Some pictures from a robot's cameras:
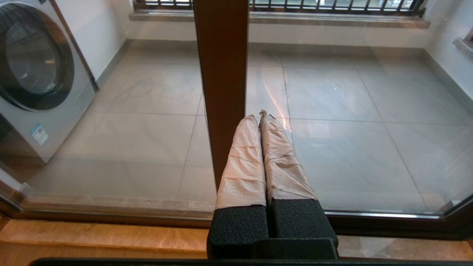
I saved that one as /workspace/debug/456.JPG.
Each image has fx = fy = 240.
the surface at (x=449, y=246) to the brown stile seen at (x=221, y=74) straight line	1.260 m
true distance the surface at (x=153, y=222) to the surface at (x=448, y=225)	1.242 m
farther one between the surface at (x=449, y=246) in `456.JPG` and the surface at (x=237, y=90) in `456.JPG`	the surface at (x=449, y=246) in `456.JPG`
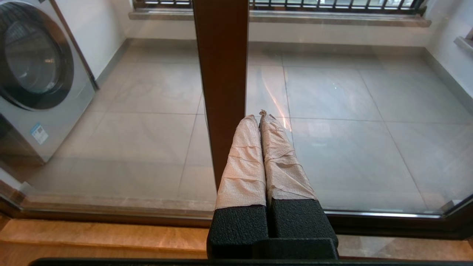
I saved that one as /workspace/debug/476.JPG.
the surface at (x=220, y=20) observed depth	0.335 m
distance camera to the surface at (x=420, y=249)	1.020 m
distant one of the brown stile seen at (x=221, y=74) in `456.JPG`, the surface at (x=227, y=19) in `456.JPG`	the brown stile seen at (x=221, y=74) in `456.JPG`
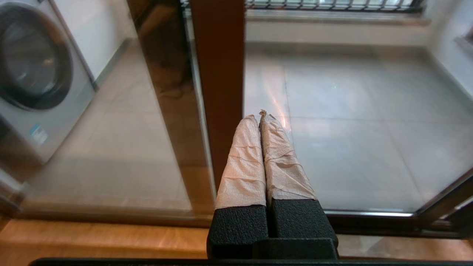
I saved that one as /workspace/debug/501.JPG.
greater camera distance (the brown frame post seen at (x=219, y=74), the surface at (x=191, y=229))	the surface at (x=191, y=229)
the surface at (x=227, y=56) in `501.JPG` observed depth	0.374 m
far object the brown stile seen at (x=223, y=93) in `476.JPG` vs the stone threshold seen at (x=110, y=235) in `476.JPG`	the stone threshold
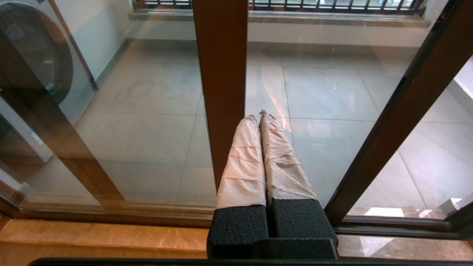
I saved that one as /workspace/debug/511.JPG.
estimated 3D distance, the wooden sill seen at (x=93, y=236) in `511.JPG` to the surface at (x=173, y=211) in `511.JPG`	0.326 m
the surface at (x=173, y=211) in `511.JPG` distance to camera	0.938 m
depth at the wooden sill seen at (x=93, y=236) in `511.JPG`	0.932 m
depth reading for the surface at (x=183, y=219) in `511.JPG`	0.918 m
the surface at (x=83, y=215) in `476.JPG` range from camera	0.963 m
